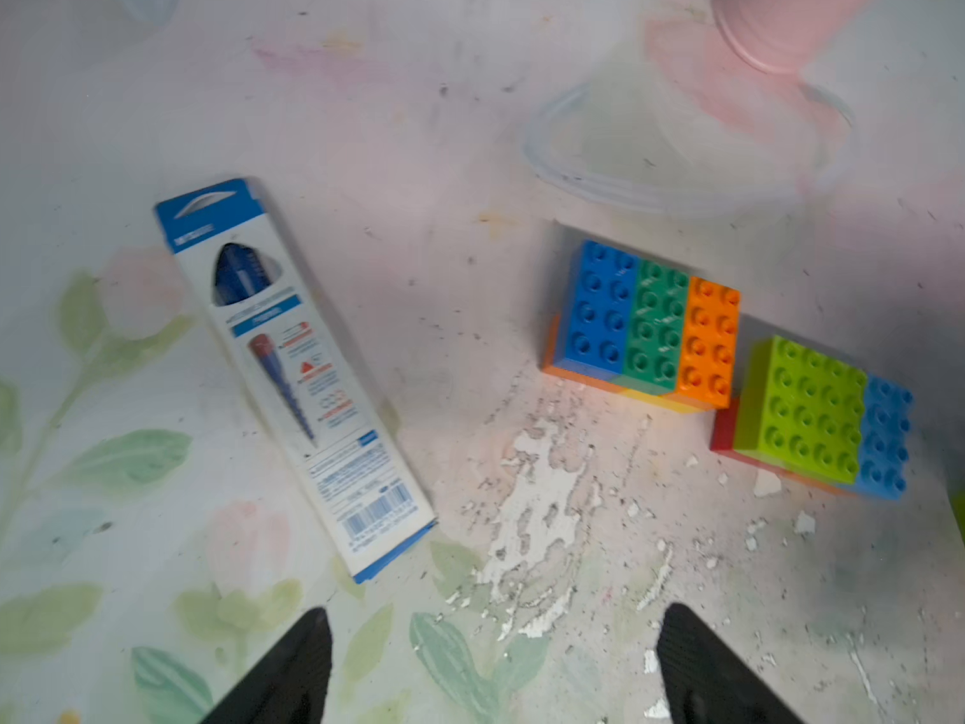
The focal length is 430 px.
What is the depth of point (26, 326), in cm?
20.9
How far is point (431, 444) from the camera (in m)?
0.239
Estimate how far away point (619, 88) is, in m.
0.300
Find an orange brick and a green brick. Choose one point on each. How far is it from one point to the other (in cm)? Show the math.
Orange brick: at (711, 321), depth ≈ 24.3 cm
Green brick: at (800, 401), depth ≈ 24.4 cm
Gap in the image plane ≈ 6.6 cm
Depth gap = 24.4 − 24.3 = 0.1 cm
Total distance = √(gap in the image plane² + depth gap²) = √(6.6² + 0.1²) = 6.6 cm
